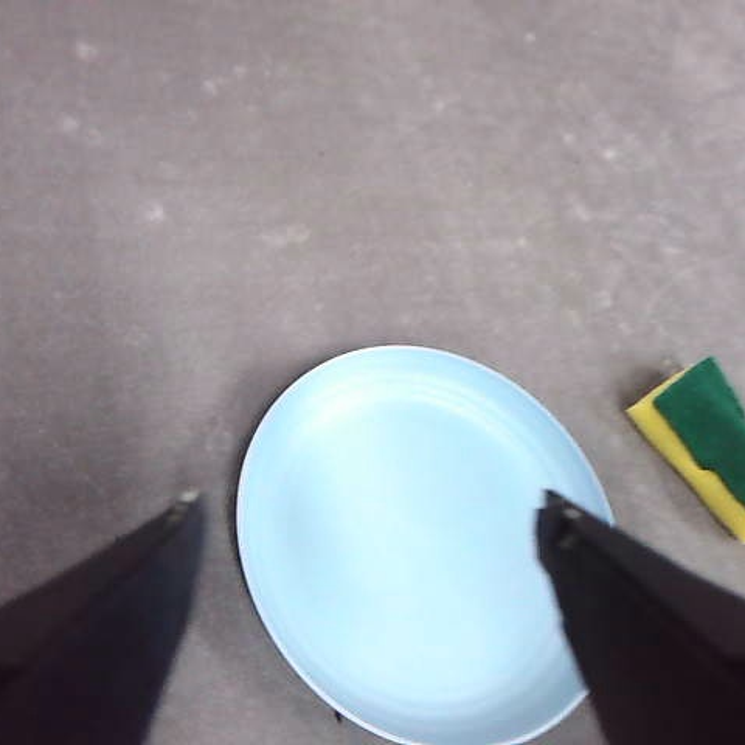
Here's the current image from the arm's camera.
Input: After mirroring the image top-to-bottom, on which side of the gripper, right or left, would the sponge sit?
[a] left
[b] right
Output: [b] right
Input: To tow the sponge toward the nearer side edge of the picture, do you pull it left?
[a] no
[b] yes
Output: [a] no
